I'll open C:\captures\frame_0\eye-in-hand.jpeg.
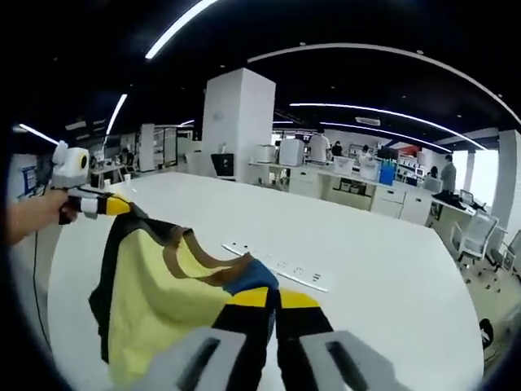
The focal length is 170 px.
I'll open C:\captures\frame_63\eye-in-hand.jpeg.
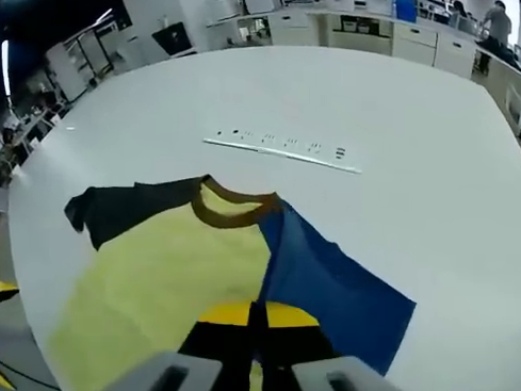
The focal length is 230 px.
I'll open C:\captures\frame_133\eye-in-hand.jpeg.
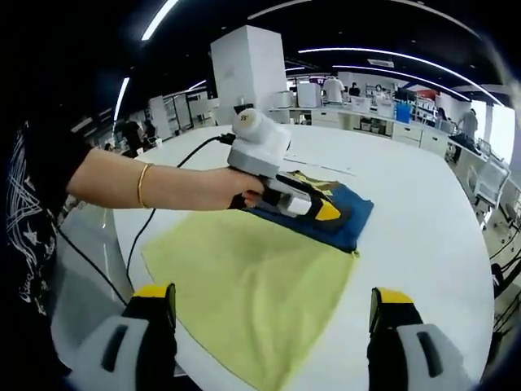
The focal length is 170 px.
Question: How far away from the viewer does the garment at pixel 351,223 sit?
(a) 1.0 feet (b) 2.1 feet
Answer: (a) 1.0 feet

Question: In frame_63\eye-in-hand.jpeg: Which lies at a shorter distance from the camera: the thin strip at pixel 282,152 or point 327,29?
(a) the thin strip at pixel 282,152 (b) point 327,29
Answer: (a) the thin strip at pixel 282,152

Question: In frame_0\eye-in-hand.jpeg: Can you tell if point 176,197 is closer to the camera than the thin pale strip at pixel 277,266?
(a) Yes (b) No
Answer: (b) No

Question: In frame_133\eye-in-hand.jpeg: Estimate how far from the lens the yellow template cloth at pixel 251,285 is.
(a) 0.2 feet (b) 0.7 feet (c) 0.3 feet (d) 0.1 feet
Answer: (b) 0.7 feet

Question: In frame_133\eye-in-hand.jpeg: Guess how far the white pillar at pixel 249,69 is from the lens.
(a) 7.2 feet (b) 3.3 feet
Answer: (a) 7.2 feet

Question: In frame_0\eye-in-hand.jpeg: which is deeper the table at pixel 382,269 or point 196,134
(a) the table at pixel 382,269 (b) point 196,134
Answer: (b) point 196,134

